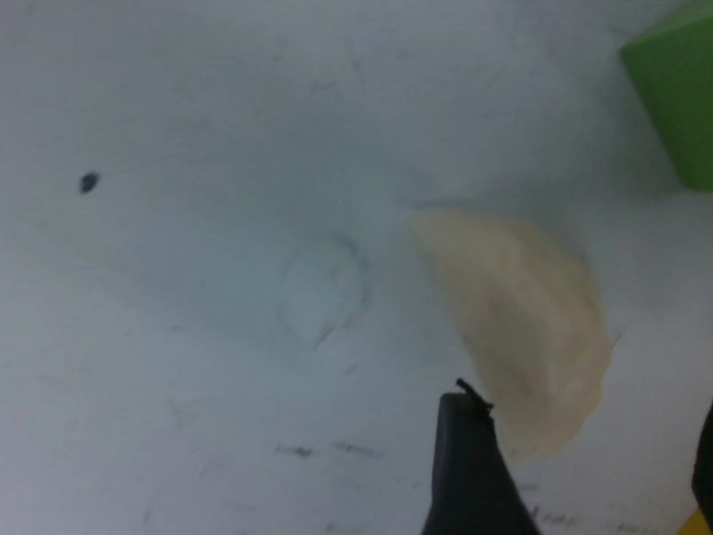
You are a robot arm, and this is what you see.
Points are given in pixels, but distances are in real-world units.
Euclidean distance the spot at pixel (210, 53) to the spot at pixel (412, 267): 6.4 centimetres
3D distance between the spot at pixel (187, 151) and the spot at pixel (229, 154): 0.9 centimetres
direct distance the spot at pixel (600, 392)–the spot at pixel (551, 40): 8.2 centimetres
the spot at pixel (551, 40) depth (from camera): 15.2 centimetres
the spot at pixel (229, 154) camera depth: 14.5 centimetres
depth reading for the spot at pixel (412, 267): 15.3 centimetres
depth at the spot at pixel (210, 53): 14.3 centimetres
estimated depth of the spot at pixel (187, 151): 14.4 centimetres
